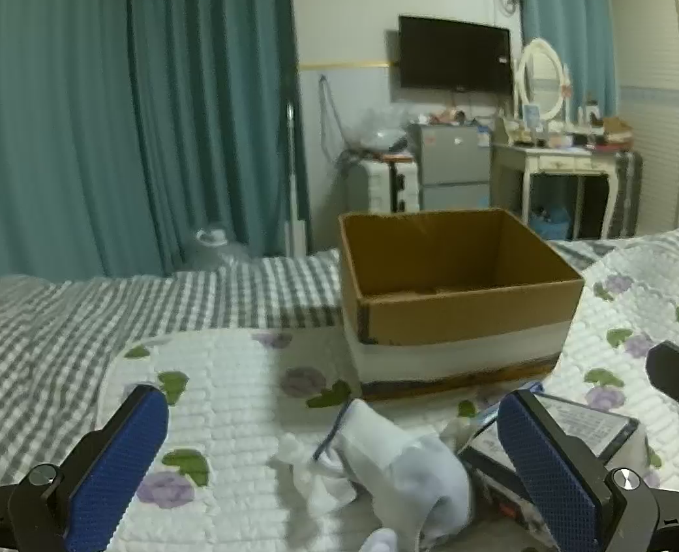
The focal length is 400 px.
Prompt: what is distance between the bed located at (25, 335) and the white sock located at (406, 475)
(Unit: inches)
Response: 20.7

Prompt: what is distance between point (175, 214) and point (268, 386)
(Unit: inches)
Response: 82.4

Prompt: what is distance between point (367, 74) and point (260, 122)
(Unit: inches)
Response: 25.9

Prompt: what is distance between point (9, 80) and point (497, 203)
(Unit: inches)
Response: 95.2

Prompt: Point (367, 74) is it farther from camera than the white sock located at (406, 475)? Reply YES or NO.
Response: YES

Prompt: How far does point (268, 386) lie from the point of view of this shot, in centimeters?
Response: 38.4

